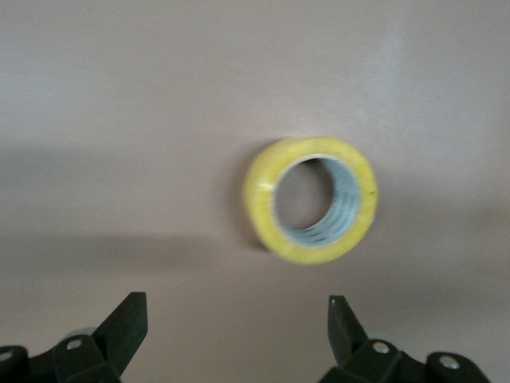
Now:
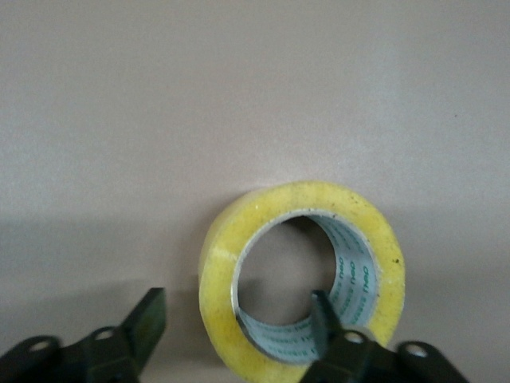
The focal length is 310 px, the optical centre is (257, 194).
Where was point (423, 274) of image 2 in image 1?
[393, 207]
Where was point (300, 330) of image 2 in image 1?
[307, 232]
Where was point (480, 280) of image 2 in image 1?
[431, 215]
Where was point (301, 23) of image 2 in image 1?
[333, 17]
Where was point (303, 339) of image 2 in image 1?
[307, 235]
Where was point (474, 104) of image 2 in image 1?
[454, 88]
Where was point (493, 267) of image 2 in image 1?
[443, 208]
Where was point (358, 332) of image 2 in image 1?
on the gripper
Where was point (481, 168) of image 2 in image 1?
[449, 138]
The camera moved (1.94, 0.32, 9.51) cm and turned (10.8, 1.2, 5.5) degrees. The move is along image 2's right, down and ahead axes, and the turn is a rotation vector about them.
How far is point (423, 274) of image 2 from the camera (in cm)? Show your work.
In image 1: (393, 207)
Lens distortion: small
Corrected for the turn = (393, 207) rotated by (-10.8, -1.2, -5.5) degrees = (392, 253)
Shift in x = 392 - 423 = -31 px
Pixels from centre = 392 - 257 = 135 px
Depth = (focal length × move right - pixels from centre × move ahead) / shift = (310 × 1.94 - 135 × 9.51) / (-31) = (601.4 - 1283.85) / (-31) = -682.45 / (-31) = 22.0 cm
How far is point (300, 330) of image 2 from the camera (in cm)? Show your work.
In image 1: (307, 232)
Lens distortion: small
Corrected for the turn = (307, 232) rotated by (-10.8, -1.2, -5.5) degrees = (309, 288)
Shift in y = 288 - 330 = -42 px
Pixels from centre = 288 - 194 = 94 px
Depth = (focal length × move down - pixels from centre × move ahead) / shift = (310 × 0.32 - 94 × 9.51) / (-42) = (99.2 - 893.94) / (-42) = -794.74 / (-42) = 18.9 cm
